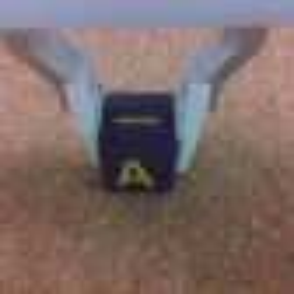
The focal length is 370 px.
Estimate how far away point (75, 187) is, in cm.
18.1
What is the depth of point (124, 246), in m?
0.166
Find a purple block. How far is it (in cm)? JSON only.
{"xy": [138, 145], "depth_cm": 16.1}
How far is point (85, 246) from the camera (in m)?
0.165
